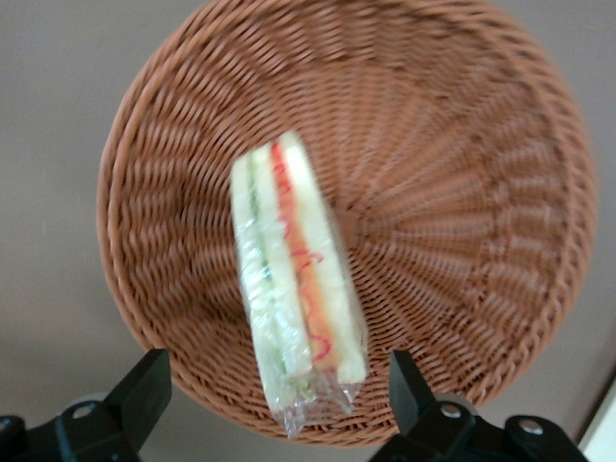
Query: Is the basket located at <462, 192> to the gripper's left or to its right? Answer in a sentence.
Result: Relative to my fingers, the basket located at <462, 192> is on my right.
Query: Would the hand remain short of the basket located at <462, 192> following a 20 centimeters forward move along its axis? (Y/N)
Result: N
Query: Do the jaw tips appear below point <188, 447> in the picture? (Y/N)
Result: N.
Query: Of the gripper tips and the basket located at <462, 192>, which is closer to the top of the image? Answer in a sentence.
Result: The basket located at <462, 192> is closer to the top edge than the gripper tips.
